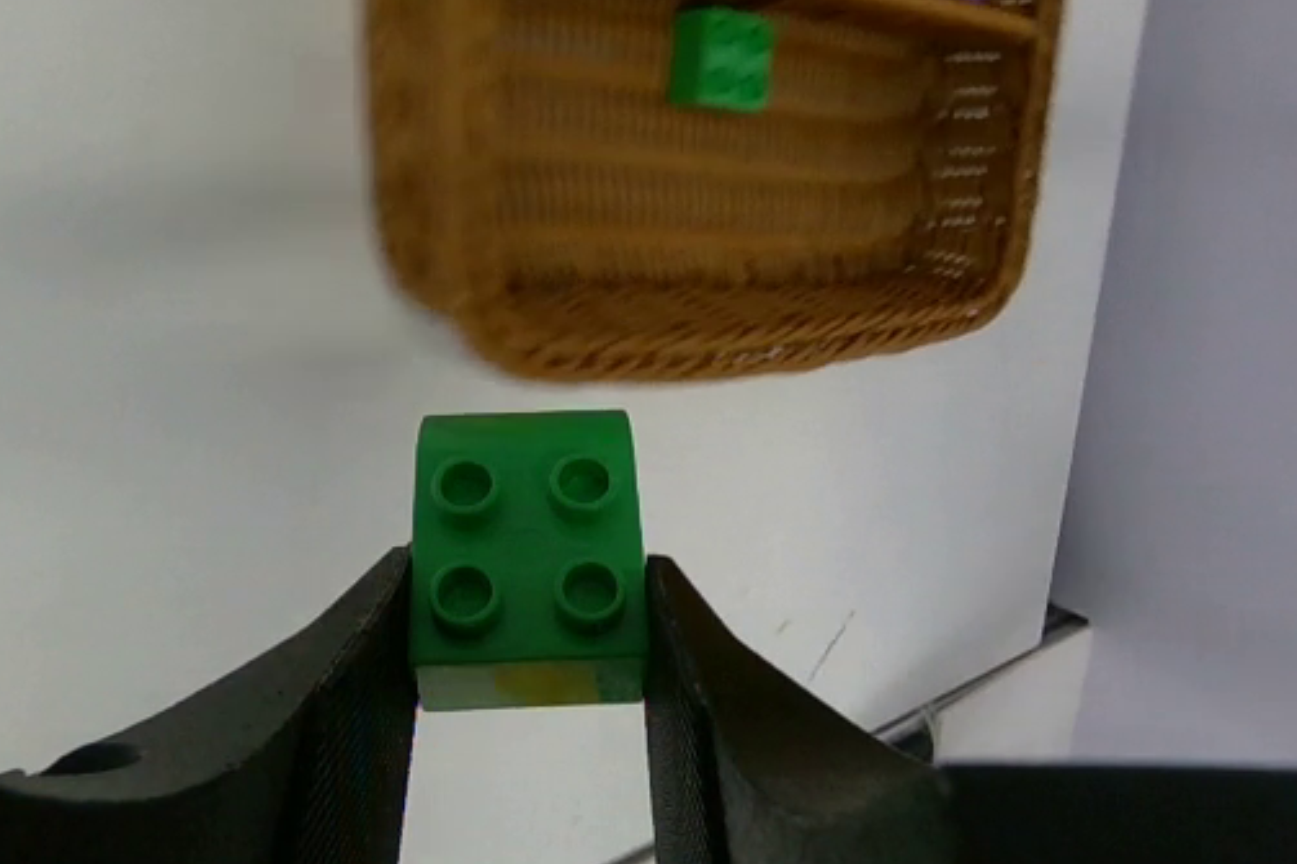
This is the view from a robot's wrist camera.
(1) If an editor dragged the two together until they overlapped, respecting occlusion by depth, which of the green lego at (723,55) or the held green brick at (527,560) would get covered?
Solution: The green lego.
(2) Which word wrongly describes where the green lego at (723,55) is relative to the held green brick at (527,560), left or right?
Solution: Left.
(3) In a depth visualization where nearer surfaces are drawn brighter, which would appear brighter, the green lego at (723,55) or the held green brick at (527,560)?
Solution: The held green brick.
(4) Answer true or false: the green lego at (723,55) is to the left of the held green brick at (527,560).
Solution: False.
